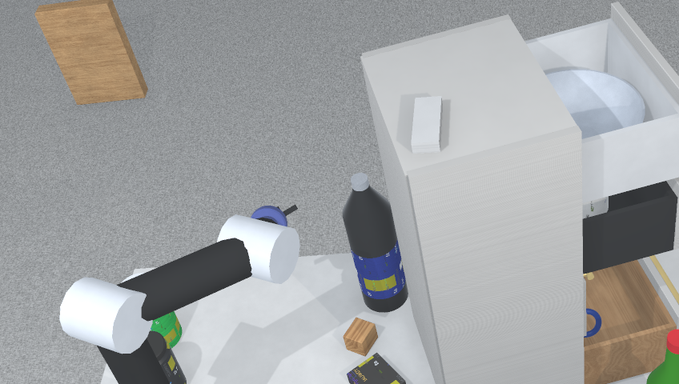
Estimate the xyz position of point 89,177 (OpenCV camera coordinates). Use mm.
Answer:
(-902, -53, 3424)

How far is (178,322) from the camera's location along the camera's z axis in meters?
1.855

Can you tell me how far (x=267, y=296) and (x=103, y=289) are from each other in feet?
1.911

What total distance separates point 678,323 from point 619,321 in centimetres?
16.9

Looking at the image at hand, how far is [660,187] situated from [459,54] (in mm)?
346

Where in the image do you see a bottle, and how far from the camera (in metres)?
(375, 246), 1.687 metres

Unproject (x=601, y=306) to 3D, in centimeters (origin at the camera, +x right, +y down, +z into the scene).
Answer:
(47.3, 20.6, 171.1)

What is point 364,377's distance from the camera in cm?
167.7

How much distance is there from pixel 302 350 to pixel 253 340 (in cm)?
10.3

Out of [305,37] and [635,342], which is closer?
[635,342]

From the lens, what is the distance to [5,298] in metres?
3.051

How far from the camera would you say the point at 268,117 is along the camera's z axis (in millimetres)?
3487

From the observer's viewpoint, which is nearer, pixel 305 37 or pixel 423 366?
pixel 423 366

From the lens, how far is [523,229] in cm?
127.8

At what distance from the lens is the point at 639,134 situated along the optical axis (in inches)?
48.50

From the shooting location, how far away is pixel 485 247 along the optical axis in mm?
1288

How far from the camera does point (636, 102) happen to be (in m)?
1.343

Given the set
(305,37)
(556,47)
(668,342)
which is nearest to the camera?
(668,342)
